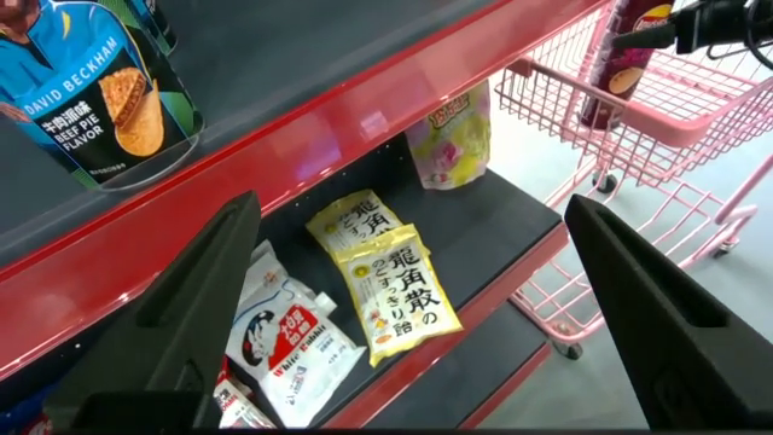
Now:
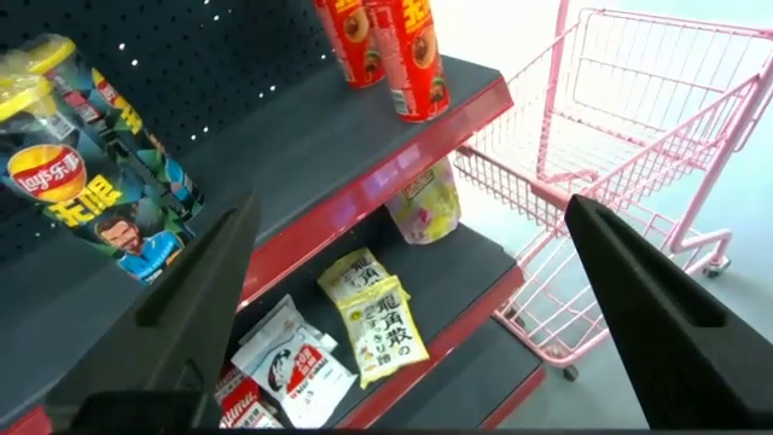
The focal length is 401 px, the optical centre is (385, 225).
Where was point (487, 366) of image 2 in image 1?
[487, 341]
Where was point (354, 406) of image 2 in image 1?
[360, 388]
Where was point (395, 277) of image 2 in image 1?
[411, 226]
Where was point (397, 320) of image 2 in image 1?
[419, 280]
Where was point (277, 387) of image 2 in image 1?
[255, 360]
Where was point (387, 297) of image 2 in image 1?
[402, 250]
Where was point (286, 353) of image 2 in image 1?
[268, 315]
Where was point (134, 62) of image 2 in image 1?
out of view
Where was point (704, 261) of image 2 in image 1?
[719, 240]
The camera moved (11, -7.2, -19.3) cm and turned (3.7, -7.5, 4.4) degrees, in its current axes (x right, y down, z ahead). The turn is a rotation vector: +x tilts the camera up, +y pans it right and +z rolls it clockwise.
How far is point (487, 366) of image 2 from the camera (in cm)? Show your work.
Match in image 1: (487, 341)
Lens distortion: small
Corrected for the turn = (487, 341) rotated by (-3.7, 7.5, -4.4) degrees = (558, 365)
Disparity in x = 558 - 487 = 71 px
Pixels from centre = 558 - 385 = 173 px
Depth = (focal length * move right - pixels from centre * move ahead) / disparity = (401 * 11 - 173 * (-19.3)) / 71 = (4411 - (-3338.9)) / 71 = 7749.9 / 71 = 109.2 cm
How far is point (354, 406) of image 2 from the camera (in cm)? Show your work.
Match in image 1: (360, 388)
Lens distortion: small
Corrected for the turn = (360, 388) rotated by (-3.7, 7.5, -4.4) degrees = (427, 419)
Disparity in x = 427 - 354 = 73 px
Pixels from centre = 427 - 385 = 42 px
Depth = (focal length * move right - pixels from centre * move ahead) / disparity = (401 * 11 - 42 * (-19.3)) / 73 = (4411 - (-810.6)) / 73 = 5221.6 / 73 = 71.5 cm
